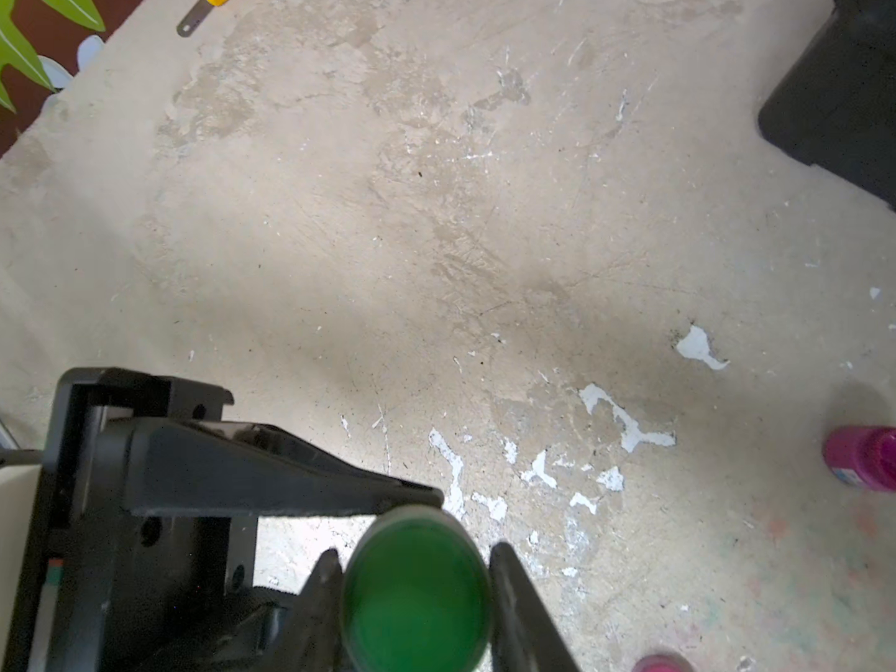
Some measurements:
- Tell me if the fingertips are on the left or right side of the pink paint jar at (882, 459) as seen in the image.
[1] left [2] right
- 1
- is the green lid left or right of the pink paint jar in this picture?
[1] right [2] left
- 2
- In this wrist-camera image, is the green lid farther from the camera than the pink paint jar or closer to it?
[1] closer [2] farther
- 1
